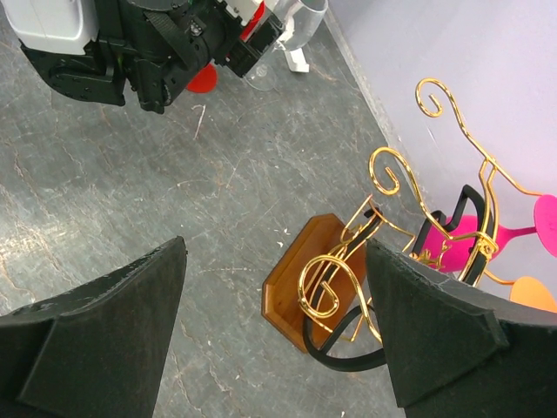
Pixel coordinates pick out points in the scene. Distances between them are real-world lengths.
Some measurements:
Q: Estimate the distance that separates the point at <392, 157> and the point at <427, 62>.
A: 18.8 centimetres.
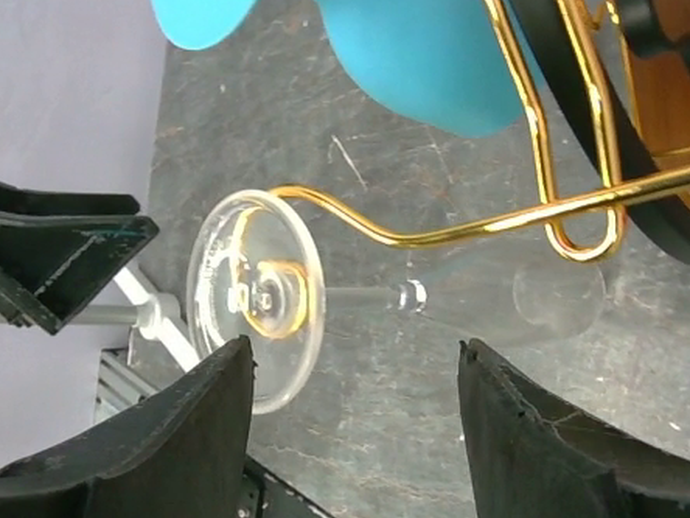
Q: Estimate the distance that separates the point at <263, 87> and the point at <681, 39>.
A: 48.6 centimetres.
